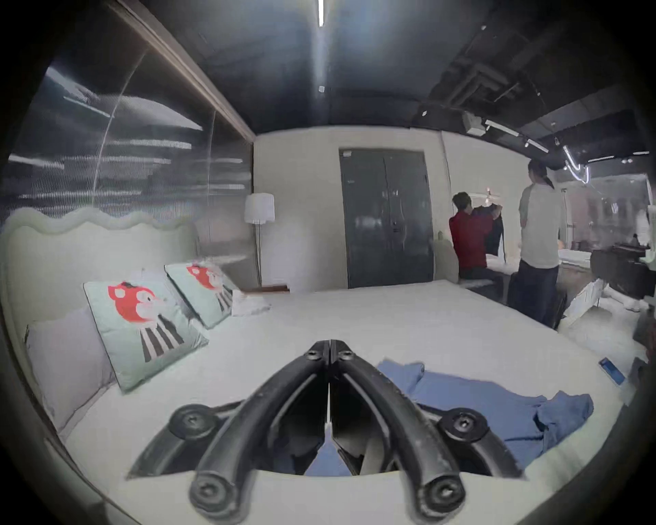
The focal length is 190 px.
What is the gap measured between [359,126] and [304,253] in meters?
2.237

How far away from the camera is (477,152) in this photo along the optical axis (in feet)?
8.473

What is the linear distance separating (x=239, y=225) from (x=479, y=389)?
103.54 inches

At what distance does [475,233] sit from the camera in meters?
1.497

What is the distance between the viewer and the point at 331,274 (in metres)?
2.883

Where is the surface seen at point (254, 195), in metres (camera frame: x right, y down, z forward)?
(-0.822, -0.751, 1.987)

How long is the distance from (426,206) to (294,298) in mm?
2608

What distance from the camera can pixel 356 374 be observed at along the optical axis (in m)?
0.075

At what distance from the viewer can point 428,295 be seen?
1059mm

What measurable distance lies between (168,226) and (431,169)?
3.494m

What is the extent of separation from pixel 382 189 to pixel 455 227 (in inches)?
55.26

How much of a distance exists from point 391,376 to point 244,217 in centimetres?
215.4

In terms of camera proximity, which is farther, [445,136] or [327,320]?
[445,136]

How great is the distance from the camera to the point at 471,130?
244.5cm

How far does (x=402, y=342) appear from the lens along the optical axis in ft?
1.957

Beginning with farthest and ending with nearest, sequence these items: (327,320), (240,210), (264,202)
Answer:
1. (240,210)
2. (264,202)
3. (327,320)

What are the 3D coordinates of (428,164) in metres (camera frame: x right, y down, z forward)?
(1.649, -1.632, 2.676)

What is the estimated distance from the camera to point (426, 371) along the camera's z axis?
0.423m

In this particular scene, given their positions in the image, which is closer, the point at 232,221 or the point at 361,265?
the point at 232,221

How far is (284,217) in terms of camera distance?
277.6cm

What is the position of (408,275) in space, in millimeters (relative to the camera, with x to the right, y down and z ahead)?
(1255, 197, 2895)

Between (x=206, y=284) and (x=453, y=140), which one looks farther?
(x=453, y=140)

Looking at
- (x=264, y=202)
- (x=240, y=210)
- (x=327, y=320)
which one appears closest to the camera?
(x=327, y=320)
